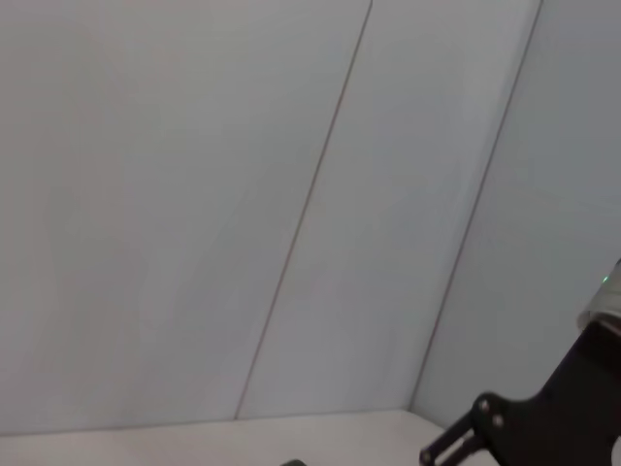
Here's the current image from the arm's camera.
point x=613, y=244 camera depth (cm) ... 78.3
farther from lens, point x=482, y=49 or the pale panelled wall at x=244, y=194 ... point x=482, y=49
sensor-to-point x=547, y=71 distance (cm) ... 85.4
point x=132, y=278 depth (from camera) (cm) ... 47.1
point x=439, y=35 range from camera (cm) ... 69.9
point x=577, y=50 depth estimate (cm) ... 83.4
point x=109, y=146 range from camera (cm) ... 42.8
